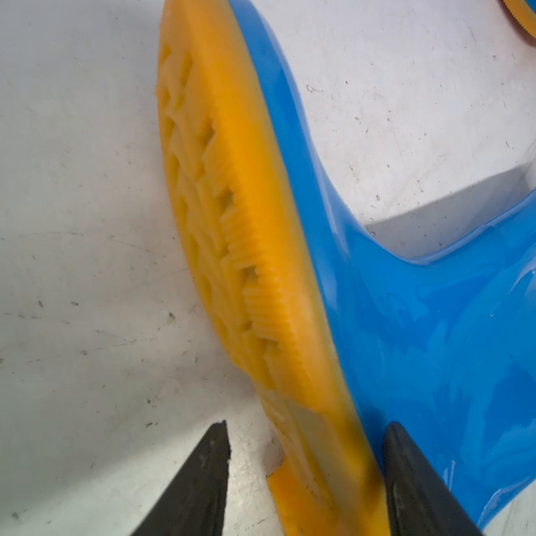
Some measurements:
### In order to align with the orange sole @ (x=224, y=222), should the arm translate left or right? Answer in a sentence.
To reach the orange sole @ (x=224, y=222), the hand has to go left.

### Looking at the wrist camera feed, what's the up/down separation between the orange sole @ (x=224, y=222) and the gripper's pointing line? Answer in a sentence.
In the gripper frame, the vertical correction needed to align with the orange sole @ (x=224, y=222) is 61mm up.

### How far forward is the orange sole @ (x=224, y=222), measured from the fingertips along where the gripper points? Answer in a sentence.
Projected onto the approach axis, the distance from the fingertips to the orange sole @ (x=224, y=222) comes to 8mm.

